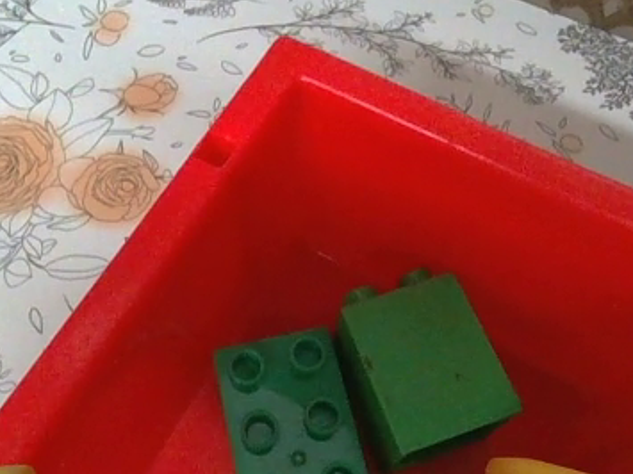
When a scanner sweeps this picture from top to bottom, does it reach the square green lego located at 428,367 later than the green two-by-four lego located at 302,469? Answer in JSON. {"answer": "no"}
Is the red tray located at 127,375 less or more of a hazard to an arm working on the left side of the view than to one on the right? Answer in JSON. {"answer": "more"}
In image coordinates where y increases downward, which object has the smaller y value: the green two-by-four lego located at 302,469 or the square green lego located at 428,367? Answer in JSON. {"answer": "the square green lego"}
